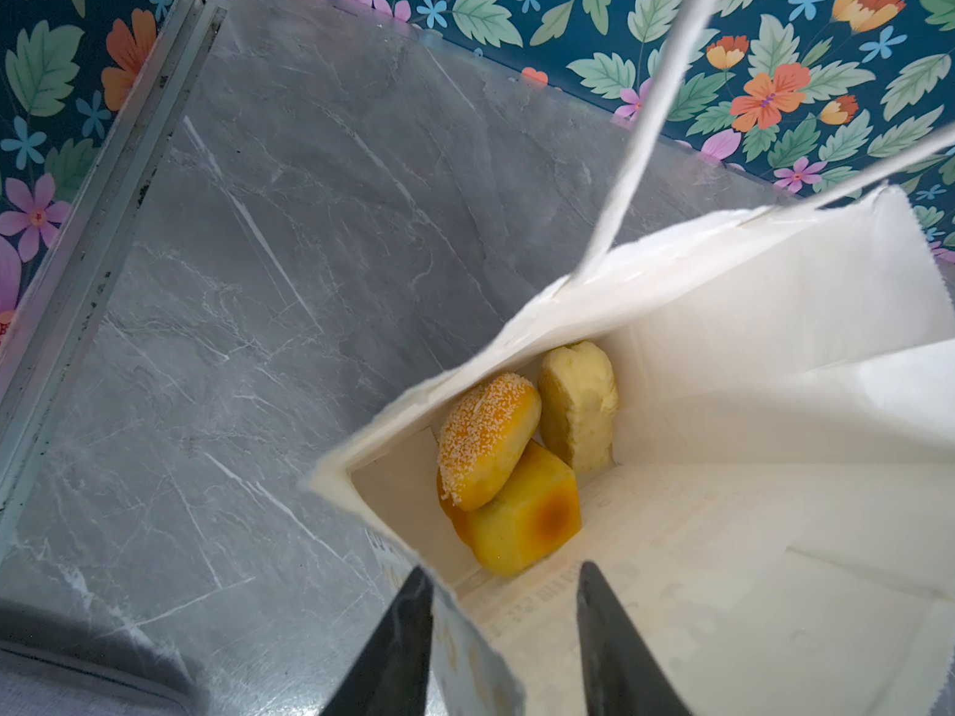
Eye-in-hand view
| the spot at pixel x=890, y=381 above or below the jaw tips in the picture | Above |
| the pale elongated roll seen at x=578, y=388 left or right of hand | Right |
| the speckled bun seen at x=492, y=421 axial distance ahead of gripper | 14.3 cm |
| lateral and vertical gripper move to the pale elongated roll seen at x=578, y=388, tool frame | Right by 5.1 cm, then down by 5.8 cm |
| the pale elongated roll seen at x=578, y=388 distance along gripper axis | 17.8 cm |
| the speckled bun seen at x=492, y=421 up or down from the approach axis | Down |
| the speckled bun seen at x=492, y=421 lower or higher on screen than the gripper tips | Higher |
